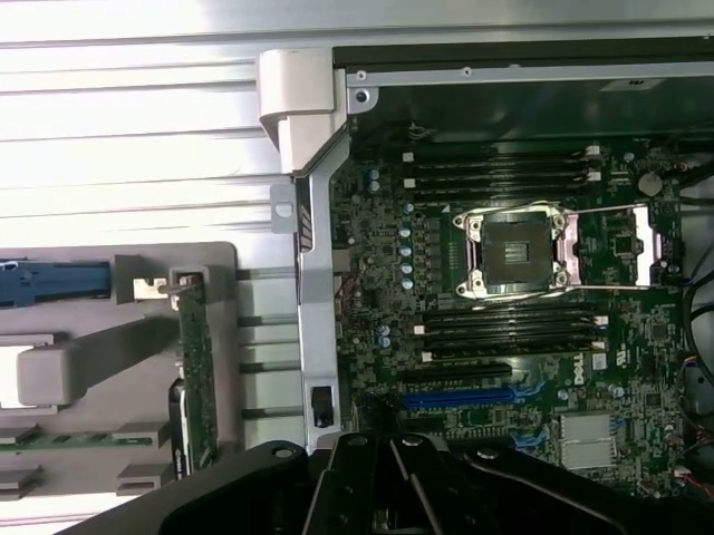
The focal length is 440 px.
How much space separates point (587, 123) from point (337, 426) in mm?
280

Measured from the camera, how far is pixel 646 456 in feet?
1.211

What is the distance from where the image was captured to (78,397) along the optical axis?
234 millimetres

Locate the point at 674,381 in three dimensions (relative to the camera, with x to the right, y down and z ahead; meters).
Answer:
(0.269, 0.093, 0.367)

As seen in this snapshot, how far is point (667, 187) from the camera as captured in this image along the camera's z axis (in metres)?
0.362

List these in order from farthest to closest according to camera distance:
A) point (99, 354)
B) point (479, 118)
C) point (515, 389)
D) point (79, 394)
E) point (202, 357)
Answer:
1. point (515, 389)
2. point (202, 357)
3. point (479, 118)
4. point (99, 354)
5. point (79, 394)

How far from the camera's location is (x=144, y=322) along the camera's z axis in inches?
13.46

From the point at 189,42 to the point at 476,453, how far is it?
0.390m

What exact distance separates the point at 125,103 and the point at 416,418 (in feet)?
1.174

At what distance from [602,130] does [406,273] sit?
7.57 inches

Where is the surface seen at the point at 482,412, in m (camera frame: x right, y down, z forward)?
(0.105, 0.117, 0.363)

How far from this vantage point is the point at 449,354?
0.348 m

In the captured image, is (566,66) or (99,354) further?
(99,354)

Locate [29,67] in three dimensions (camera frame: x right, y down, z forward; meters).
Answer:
(-0.273, -0.171, 0.363)

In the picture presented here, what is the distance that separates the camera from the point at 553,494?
0.278 feet

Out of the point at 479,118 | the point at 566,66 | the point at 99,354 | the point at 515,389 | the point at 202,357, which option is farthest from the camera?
the point at 515,389

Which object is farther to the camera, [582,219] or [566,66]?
[582,219]

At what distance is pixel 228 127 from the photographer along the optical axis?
36.8 cm

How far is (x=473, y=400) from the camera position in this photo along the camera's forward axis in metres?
0.359

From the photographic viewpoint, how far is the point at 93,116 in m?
0.365

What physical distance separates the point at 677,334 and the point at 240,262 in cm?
37.5

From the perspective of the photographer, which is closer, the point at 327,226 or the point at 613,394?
the point at 327,226

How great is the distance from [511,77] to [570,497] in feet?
0.608
